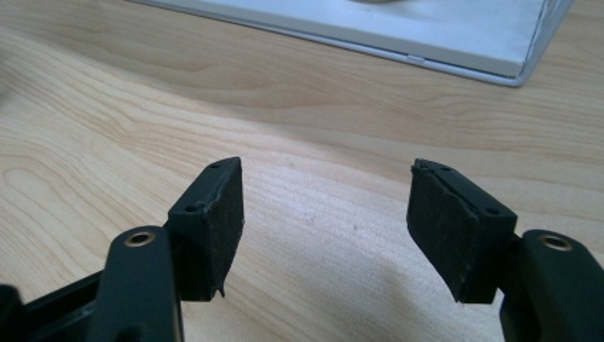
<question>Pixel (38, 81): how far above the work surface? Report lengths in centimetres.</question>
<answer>0.0 centimeters</answer>
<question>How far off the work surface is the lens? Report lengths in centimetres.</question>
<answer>12.6 centimeters</answer>
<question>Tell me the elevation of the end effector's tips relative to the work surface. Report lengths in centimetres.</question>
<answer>3.0 centimeters</answer>
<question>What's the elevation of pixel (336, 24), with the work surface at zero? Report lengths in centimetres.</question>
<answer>1.6 centimeters</answer>
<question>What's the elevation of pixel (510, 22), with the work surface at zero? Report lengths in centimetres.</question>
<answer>1.6 centimeters</answer>
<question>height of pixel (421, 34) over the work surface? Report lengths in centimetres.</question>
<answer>1.6 centimeters</answer>
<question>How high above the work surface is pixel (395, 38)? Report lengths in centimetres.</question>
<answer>1.5 centimeters</answer>
